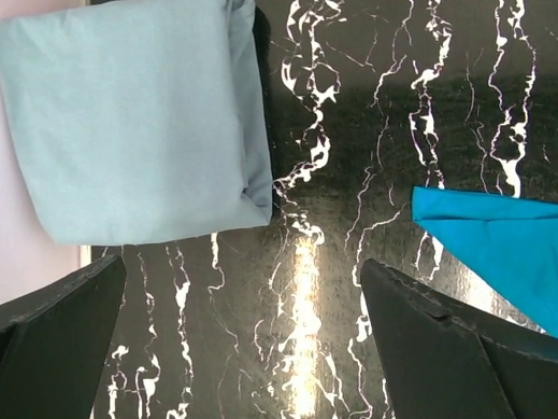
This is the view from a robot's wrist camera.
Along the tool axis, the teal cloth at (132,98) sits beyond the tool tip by 22cm.
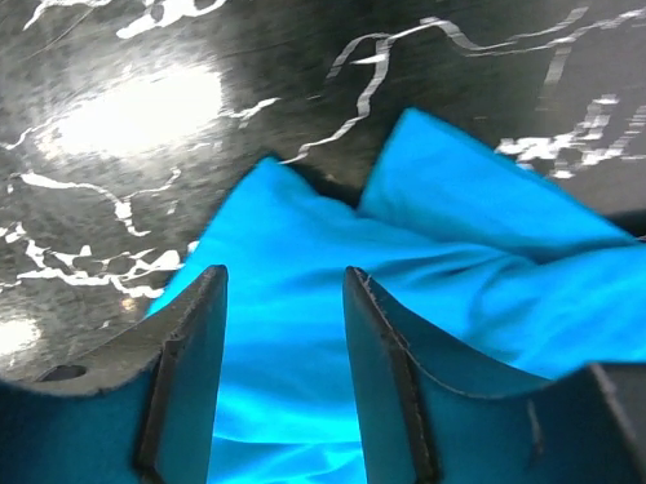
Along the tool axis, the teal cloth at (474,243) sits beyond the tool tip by 3cm.
